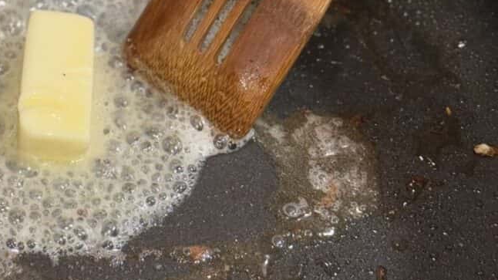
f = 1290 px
* **distance camera to the pat of butter @ (x=56, y=87):** 515 mm
* **lens-to-spatula slot @ (x=245, y=16) distance:** 551 mm
* **the surface at (x=153, y=43) camera depth:** 540 mm
* **line length the pat of butter @ (x=56, y=87) to the spatula slot @ (x=245, y=16):** 92 mm
* **range to the surface at (x=250, y=254):** 506 mm
